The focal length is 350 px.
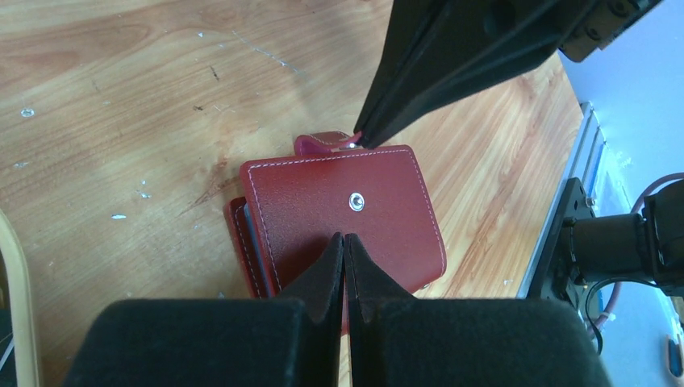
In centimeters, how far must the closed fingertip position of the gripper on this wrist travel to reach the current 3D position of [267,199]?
3.8

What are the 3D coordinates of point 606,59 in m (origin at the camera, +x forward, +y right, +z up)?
(0.495, 0.371, 0.198)

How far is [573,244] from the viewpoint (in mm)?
333

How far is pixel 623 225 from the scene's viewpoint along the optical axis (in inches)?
12.18

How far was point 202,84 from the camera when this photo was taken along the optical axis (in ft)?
0.47

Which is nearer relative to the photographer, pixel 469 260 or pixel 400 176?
pixel 400 176

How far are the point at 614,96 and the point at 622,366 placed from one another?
37.9 centimetres

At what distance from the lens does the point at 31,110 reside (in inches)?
4.20

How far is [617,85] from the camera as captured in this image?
0.51m

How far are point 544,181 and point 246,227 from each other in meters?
0.33

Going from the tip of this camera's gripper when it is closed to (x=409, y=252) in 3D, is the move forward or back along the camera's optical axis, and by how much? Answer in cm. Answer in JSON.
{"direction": "forward", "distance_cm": 3.0}

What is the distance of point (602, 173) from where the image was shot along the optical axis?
507 mm

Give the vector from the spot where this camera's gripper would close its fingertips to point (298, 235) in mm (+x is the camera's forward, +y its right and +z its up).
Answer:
(-8, -20, 3)

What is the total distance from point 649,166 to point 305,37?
62.5 centimetres

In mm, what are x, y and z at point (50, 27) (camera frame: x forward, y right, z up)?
(113, -98, 56)

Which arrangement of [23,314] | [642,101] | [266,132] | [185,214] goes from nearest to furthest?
[23,314]
[185,214]
[266,132]
[642,101]

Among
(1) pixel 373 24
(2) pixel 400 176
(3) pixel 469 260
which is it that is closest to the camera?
(2) pixel 400 176

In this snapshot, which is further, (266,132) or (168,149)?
(266,132)

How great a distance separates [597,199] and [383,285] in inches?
19.61

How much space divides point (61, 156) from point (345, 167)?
10.5cm

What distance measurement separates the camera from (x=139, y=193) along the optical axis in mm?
122

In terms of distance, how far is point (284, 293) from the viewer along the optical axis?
0.269 ft

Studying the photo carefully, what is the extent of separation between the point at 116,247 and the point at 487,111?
29.2cm

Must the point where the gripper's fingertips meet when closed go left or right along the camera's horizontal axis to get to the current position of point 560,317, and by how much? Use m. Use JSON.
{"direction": "right", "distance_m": 0.021}

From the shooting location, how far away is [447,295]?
223mm

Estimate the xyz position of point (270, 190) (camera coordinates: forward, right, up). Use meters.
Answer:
(0.138, -0.031, 0.003)

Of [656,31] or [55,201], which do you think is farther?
[656,31]
